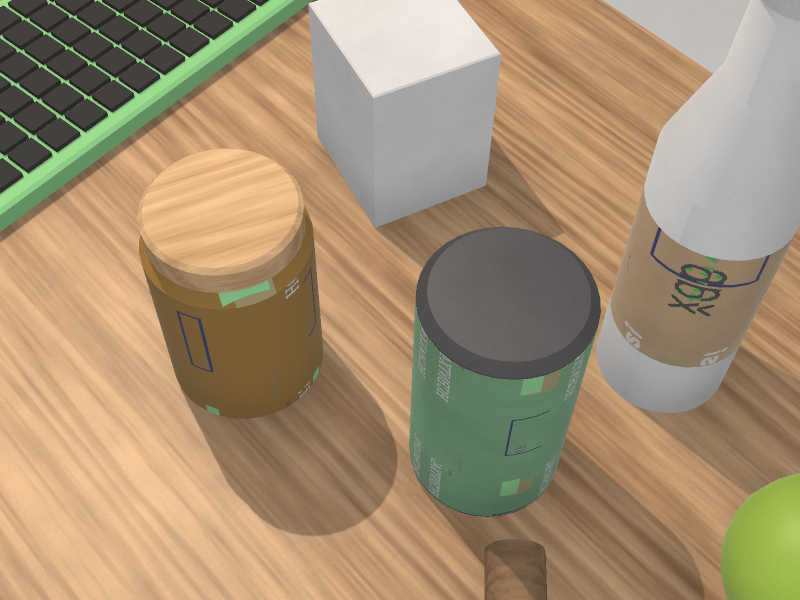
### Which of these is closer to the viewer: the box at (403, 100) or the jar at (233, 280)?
The jar.

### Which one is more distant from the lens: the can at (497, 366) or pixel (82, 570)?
Pixel (82, 570).

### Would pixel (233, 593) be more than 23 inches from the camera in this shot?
No.

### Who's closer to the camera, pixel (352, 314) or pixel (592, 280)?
Pixel (592, 280).

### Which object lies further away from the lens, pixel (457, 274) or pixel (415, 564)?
Pixel (415, 564).

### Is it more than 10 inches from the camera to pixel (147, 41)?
Yes.

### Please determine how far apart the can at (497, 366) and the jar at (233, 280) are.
4.2 inches.

